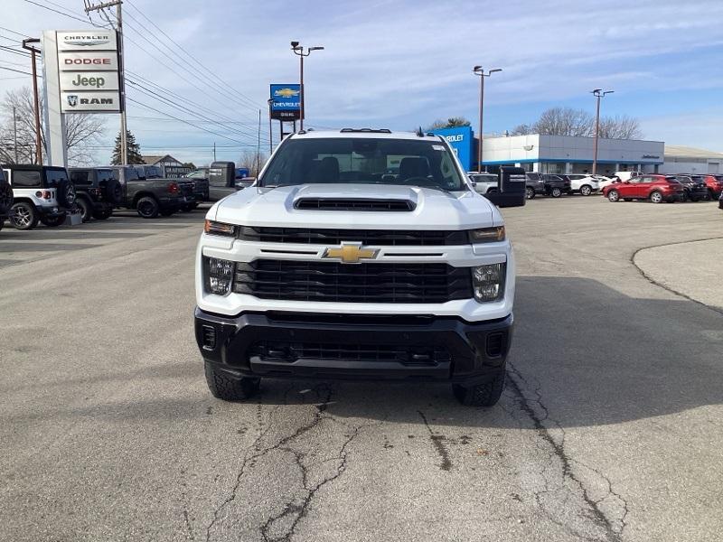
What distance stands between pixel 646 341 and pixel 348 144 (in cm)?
380

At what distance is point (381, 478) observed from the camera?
3.47m

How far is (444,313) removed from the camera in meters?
3.73

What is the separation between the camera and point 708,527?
298cm

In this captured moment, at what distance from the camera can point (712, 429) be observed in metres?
4.20

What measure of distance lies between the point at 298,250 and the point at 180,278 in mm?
6933

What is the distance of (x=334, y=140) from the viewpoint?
5.64m

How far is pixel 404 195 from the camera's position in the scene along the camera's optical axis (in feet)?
13.6

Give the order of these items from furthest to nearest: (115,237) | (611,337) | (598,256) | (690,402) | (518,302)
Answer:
(115,237)
(598,256)
(518,302)
(611,337)
(690,402)

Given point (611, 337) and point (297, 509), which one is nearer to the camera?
point (297, 509)

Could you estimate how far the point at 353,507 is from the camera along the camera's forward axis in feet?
10.4

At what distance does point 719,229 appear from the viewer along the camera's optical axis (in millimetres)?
19266

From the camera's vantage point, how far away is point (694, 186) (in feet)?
115

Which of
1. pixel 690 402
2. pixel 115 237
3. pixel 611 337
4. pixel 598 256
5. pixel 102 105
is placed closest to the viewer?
pixel 690 402

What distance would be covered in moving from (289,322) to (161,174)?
26.3 m

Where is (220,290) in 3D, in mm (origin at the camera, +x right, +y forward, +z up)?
(-908, 3961, -126)

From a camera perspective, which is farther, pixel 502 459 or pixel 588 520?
pixel 502 459

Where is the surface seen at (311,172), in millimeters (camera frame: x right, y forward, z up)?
(-434, 5305, 856)

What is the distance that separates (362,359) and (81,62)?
32.4 meters

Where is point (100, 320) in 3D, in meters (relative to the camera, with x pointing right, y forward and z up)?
(-3.07, 7.22, -0.58)

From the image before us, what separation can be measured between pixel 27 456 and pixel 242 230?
1858 millimetres

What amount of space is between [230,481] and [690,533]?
2.35 meters

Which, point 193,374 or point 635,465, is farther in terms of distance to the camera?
point 193,374
